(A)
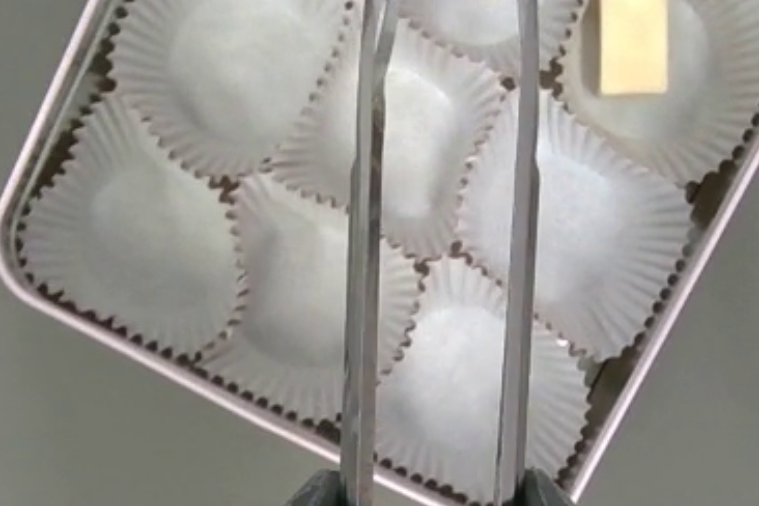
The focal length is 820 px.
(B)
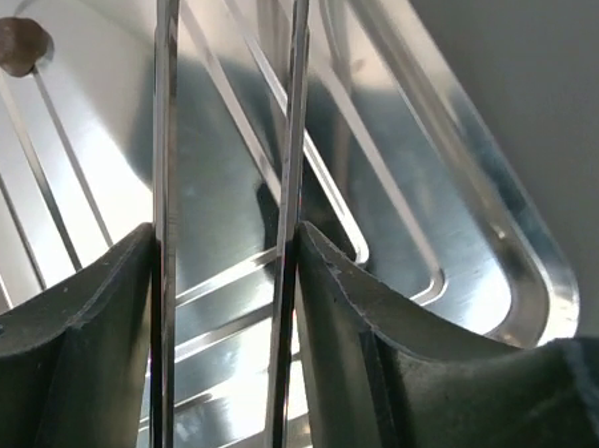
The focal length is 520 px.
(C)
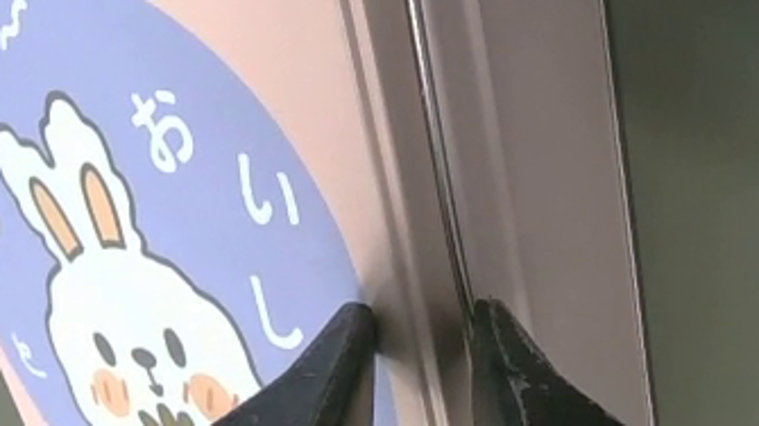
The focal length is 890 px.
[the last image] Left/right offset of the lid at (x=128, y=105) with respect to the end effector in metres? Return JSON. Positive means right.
{"right_m": -0.055}
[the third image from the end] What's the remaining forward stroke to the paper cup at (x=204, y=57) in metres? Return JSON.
{"value_m": 0.150}
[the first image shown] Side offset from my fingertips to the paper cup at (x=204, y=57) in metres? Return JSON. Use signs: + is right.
{"right_m": -0.070}
